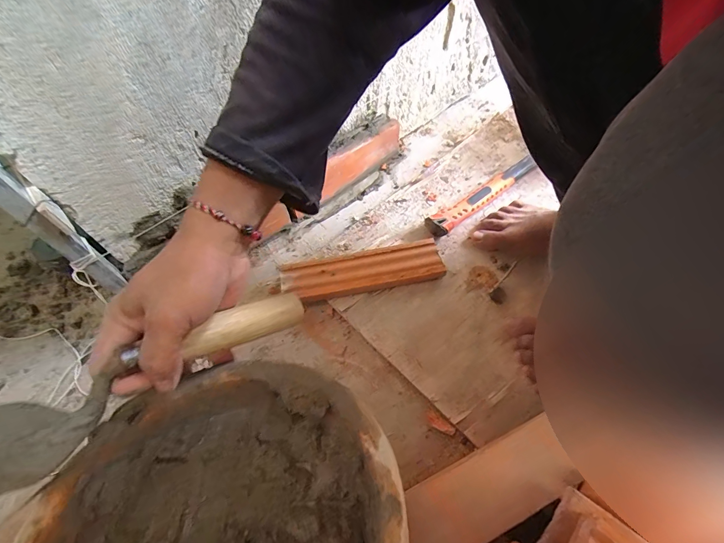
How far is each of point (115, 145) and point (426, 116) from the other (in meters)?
0.52

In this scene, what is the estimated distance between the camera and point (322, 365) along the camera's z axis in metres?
0.46

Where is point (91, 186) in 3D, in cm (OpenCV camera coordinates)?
(-28.0, -8.8, 37.3)

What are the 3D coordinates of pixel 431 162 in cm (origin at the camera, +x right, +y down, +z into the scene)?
(12.5, -19.5, 64.5)

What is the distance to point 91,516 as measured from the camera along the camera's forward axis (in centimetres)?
26.0

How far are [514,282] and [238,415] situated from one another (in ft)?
1.27

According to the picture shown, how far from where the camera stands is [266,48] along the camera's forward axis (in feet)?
0.79

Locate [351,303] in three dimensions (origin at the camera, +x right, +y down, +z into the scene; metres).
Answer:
(-0.014, 0.044, 0.492)

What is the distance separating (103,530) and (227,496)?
8.5 cm

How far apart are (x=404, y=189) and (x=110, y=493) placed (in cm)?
51.9

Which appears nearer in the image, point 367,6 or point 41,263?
point 367,6

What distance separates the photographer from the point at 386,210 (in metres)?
0.58

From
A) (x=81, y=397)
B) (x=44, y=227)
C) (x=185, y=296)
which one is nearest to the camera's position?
(x=185, y=296)

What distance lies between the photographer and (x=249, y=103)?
240 mm

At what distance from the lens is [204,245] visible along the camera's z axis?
0.24 m

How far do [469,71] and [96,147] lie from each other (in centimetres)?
63.5

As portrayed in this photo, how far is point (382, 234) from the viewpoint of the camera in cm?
55.5

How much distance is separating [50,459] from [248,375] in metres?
0.12

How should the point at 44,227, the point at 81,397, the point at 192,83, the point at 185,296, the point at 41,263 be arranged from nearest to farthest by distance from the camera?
1. the point at 185,296
2. the point at 44,227
3. the point at 192,83
4. the point at 81,397
5. the point at 41,263

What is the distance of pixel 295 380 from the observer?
11.38 inches

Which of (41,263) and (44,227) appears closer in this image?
(44,227)

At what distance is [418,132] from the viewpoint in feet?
2.26
